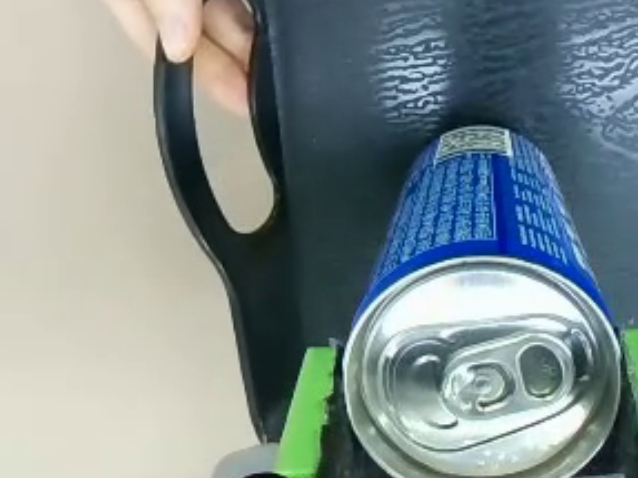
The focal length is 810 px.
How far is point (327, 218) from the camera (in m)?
0.31
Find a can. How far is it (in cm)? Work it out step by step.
Position in the image: (483, 347)
Opposite edges: (373, 279), (619, 361)
Size in the image = √((619 - 373)² + (361 - 279)²) = 259 px
Actual size ≈ 4.3 cm
Distance from the camera = focal length · actual size / size in the image = 810 · 4.3 / 259 = 13.4 cm
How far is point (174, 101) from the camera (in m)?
0.26
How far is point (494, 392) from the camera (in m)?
0.13
